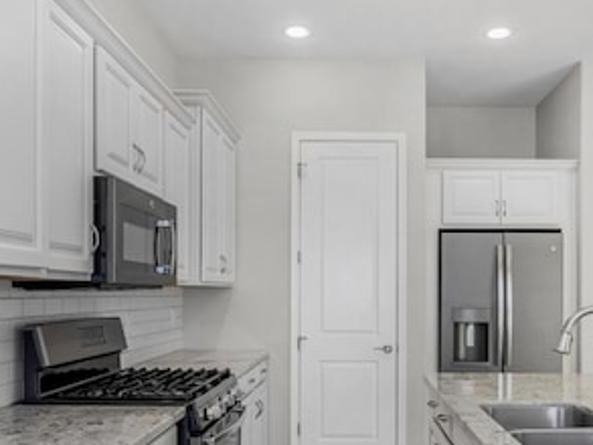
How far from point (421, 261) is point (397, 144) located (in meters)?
0.87

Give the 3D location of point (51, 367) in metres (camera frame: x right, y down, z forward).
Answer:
(-0.92, 0.56, 2.31)

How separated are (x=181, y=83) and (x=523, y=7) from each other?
2395 mm

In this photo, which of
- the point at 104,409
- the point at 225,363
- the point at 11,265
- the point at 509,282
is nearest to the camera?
the point at 11,265

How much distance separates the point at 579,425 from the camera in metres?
1.94

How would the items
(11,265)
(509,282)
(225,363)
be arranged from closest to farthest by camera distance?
(11,265), (225,363), (509,282)

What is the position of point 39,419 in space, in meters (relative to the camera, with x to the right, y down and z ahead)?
(-0.82, 0.64, 1.94)

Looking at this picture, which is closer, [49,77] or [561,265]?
[49,77]

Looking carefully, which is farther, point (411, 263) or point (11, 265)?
point (411, 263)

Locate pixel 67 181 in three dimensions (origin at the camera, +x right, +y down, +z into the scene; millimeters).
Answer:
(-731, -122, 2055)

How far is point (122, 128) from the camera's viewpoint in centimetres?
254

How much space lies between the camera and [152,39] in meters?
4.03

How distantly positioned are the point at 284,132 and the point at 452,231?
1427 millimetres

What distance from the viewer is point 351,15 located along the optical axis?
12.3ft

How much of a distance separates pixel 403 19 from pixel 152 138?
71.7 inches

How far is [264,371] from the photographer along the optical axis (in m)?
4.00

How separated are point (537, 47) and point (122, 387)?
11.4 ft

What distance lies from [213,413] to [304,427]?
2.07m

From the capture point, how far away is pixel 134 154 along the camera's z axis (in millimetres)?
2662

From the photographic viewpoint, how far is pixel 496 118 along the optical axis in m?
5.52

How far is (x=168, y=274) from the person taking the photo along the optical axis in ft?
9.11

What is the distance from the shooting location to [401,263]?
4.21m

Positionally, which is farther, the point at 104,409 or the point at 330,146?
the point at 330,146
